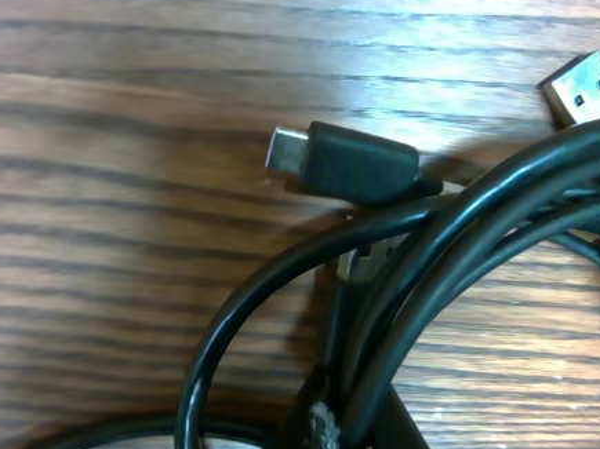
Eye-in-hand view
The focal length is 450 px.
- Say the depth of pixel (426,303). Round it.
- 7 cm.
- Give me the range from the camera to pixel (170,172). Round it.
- 9 cm.
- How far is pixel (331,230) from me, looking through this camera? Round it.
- 8 cm.
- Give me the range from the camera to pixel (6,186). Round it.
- 9 cm.
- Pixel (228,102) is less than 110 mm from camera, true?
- Yes.
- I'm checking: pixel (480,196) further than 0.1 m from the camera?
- No.
